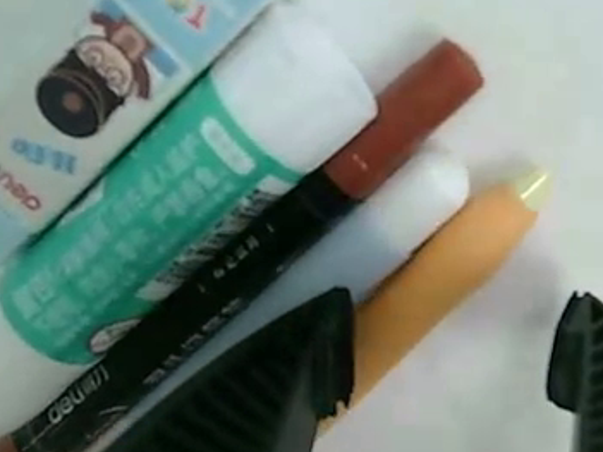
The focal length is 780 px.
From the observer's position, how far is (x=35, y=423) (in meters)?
0.143

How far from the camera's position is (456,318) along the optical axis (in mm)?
134

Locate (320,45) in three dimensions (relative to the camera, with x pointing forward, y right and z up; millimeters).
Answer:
(109, 3, 25)

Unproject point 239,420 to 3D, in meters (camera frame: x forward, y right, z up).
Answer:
(0.103, -0.008, -0.025)

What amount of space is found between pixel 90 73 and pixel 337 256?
4.6cm

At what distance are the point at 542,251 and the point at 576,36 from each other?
1.40 inches

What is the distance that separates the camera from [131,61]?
0.113 metres

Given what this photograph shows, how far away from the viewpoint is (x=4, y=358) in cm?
13.4

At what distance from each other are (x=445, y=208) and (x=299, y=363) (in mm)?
33

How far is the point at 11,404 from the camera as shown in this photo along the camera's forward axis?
5.45 inches

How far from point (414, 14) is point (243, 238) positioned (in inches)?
1.71

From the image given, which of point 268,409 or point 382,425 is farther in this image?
point 382,425

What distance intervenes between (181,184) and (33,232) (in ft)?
0.092

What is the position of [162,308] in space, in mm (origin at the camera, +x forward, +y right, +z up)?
(131, -23, -14)

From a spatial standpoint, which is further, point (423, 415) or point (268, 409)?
point (423, 415)

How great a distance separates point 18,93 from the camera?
12.0 centimetres

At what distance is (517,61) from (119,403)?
8.7 centimetres

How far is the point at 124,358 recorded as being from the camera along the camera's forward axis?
0.443 ft

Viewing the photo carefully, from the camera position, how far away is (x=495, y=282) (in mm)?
130

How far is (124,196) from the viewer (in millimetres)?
119
